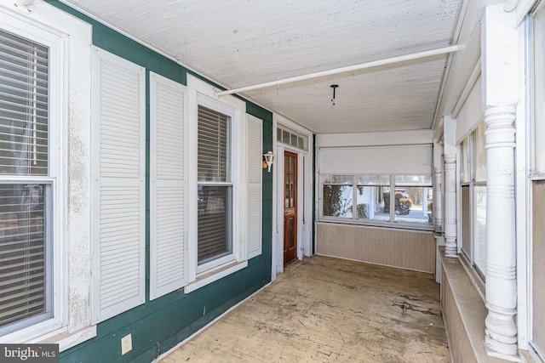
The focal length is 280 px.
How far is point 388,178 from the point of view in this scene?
5.53 m

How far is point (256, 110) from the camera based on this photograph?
12.7 feet

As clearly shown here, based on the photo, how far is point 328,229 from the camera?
5.95 m

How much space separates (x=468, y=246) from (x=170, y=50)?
3326 millimetres

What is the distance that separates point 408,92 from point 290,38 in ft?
5.97

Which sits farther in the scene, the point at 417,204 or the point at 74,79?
the point at 417,204

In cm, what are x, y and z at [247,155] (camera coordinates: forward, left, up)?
(362, 32, 33)

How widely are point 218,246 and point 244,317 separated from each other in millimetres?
838

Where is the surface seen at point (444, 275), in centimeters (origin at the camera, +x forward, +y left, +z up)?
(308, -190, -103)

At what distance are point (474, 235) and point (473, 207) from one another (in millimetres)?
250

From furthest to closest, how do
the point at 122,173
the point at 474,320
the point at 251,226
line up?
1. the point at 251,226
2. the point at 122,173
3. the point at 474,320

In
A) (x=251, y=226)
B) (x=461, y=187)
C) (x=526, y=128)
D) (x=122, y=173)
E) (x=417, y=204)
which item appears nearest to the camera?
(x=526, y=128)

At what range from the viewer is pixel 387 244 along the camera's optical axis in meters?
5.38

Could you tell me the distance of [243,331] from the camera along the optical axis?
2865mm

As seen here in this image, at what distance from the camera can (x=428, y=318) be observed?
3205mm

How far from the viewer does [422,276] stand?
15.6ft

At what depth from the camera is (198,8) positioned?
1.78 meters

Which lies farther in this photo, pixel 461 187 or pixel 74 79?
pixel 461 187

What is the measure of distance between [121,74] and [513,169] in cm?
250

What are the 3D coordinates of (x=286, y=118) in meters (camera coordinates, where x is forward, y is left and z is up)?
(4.70, -0.24, 1.06)

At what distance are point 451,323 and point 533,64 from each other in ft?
7.31

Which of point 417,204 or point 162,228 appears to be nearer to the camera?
point 162,228

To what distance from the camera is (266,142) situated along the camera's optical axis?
4.13 metres
